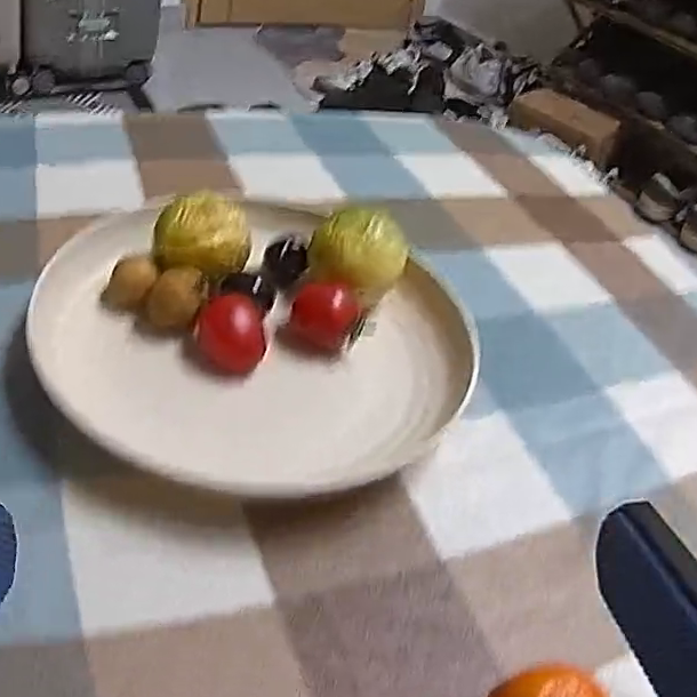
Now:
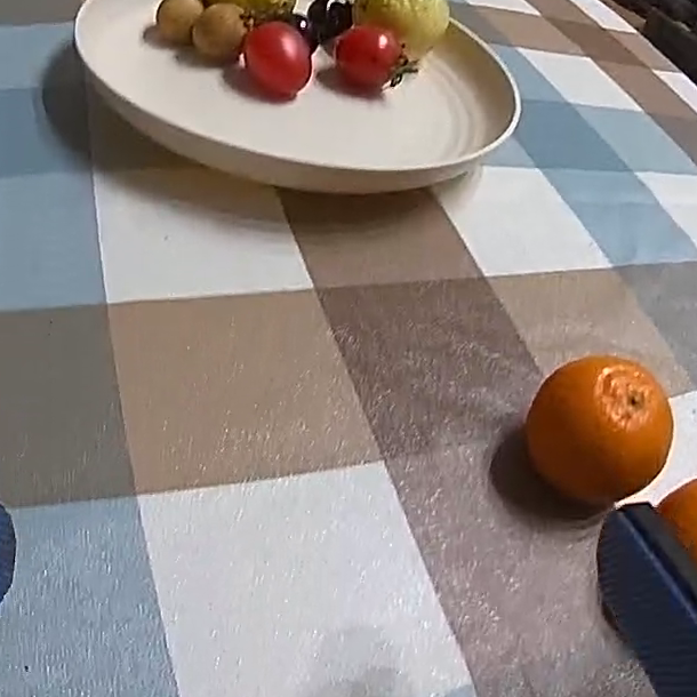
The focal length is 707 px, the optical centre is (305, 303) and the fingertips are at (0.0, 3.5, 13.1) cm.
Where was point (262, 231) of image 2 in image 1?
[225, 543]
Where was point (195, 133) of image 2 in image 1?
[154, 457]
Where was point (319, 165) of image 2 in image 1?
[276, 481]
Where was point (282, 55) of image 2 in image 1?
[236, 333]
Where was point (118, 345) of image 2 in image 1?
[97, 679]
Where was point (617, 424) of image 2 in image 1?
out of view
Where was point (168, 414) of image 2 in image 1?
out of view
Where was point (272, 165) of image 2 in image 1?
[231, 484]
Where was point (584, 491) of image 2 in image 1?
out of view
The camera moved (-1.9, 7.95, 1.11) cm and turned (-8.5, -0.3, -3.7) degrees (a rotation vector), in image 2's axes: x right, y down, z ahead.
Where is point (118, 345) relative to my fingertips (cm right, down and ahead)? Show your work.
Same point in image 1: (97, 679)
Lens distortion: too large to triangulate
Depth ≈ 21.8 cm
Right of the camera = (x − centre x) × depth ÷ focal length = (118 − 305) × 21.8 ÷ 707 = -5.8 cm
Down from the camera = (y − centre y) × depth ÷ focal length = (345 − 303) × 21.8 ÷ 707 = 1.3 cm
Offset = (right, down, depth) − fingertips = (-5.8, 1.3, 21.8) − (0.0, 3.5, 13.1) = (-5.8, -2.2, 8.7) cm
Between the fingers? no
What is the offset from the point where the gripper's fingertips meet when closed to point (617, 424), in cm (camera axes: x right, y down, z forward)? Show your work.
Same point in image 1: out of view, so can't triangulate
Depth ≈ 19.0 cm
Right of the camera ≈ 9.1 cm
Down from the camera ≈ 3.6 cm
Offset = (right, down, depth) − fingertips = (9.1, 3.6, 19.0) − (0.0, 3.5, 13.1) = (9.1, 0.1, 5.9) cm
Between the fingers? no
